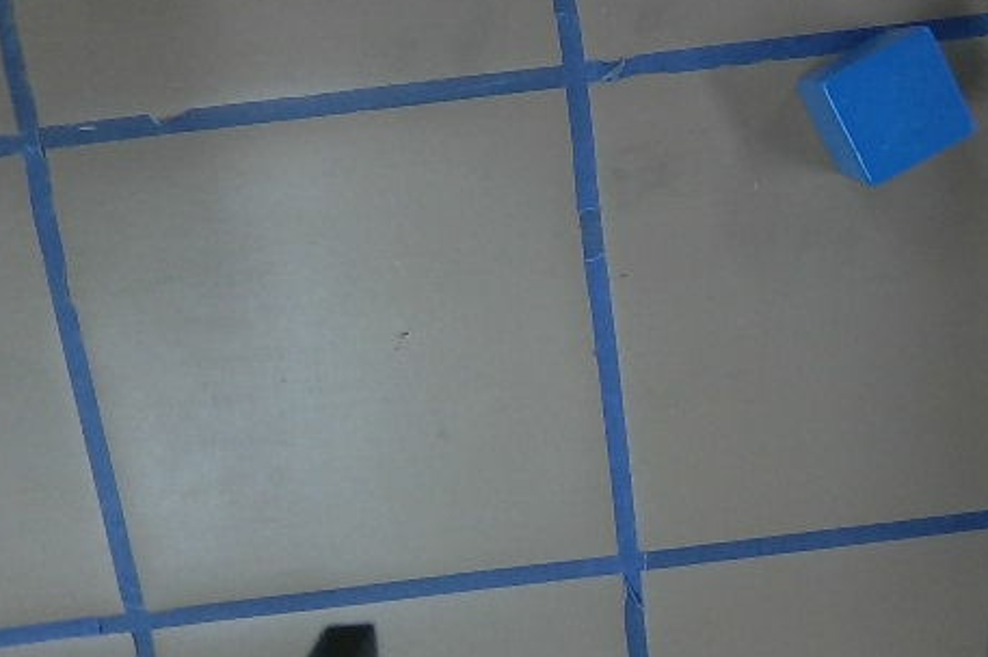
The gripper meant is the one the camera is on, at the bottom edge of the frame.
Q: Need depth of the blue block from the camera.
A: 40.6 centimetres
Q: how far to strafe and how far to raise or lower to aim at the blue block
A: 10.2 centimetres right and 10.2 centimetres up
